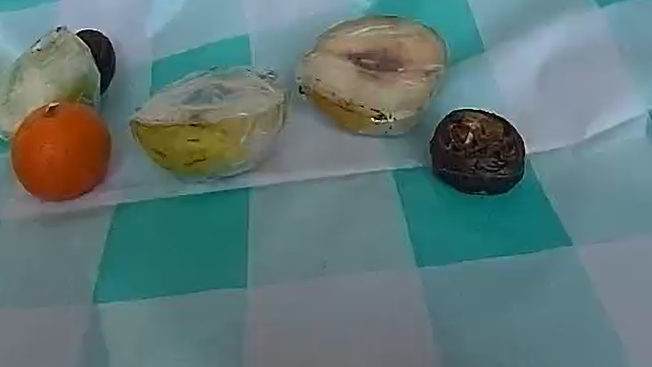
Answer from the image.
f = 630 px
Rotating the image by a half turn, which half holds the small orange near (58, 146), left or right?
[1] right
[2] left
1
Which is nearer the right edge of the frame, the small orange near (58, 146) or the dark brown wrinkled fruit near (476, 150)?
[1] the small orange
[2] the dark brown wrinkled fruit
2
